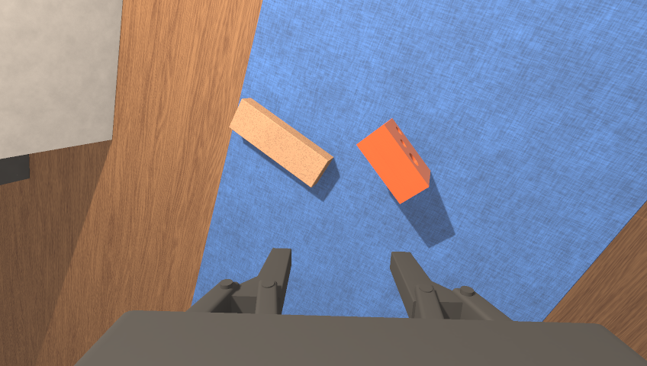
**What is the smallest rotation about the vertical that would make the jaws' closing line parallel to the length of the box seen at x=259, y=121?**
30°

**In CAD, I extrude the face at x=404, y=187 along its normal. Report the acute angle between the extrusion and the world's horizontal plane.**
90°

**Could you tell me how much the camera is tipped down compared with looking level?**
64°

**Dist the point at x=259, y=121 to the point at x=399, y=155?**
9 inches

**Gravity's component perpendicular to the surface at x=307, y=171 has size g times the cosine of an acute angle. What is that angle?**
0°

